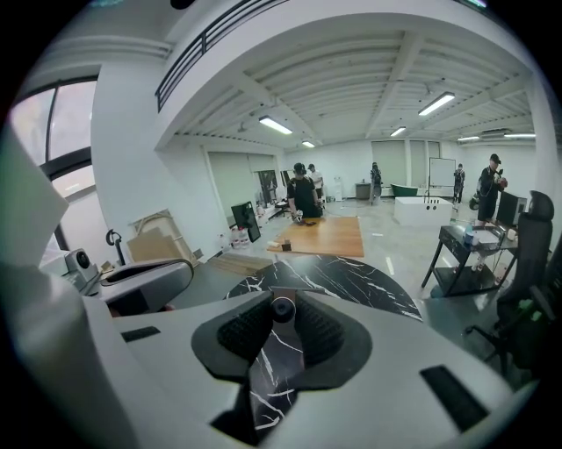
Q: Give a pixel on the round marble table, and its distance along the optical axis in metres. If it isn't there, say N/A.
A: (351,274), 0.58 meters
Q: How far from the wooden work table at (332,234) is the point at (176,226), in metres? If it isn't there, say N/A.
A: 2.84
Q: Which one is closer to the lens, the point at (205,177) or the point at (206,301), in this image?
A: point at (206,301)
